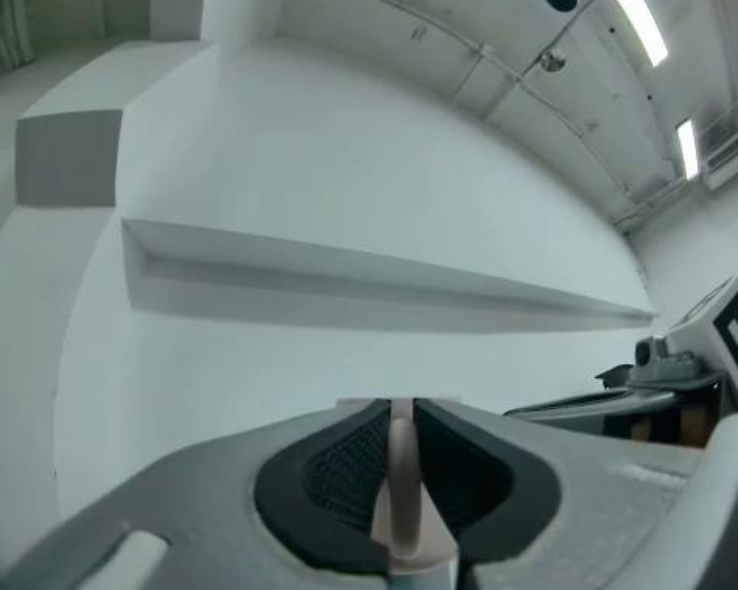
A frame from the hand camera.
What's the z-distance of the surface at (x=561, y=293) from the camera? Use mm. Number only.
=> 881
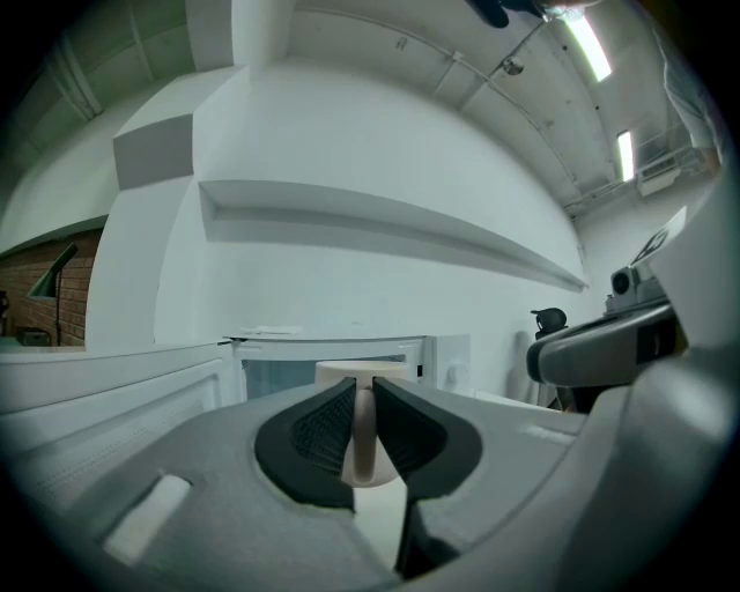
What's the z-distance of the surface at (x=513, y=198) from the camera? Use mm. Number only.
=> 1012
